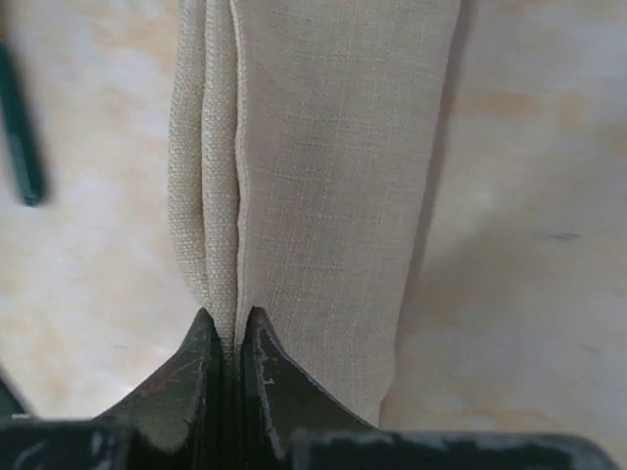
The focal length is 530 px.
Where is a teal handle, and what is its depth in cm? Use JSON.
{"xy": [22, 137], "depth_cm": 27.9}
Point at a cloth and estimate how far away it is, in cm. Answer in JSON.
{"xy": [317, 27], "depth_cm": 16.0}
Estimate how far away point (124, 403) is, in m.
0.083
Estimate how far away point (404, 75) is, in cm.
16.3
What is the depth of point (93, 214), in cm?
26.1
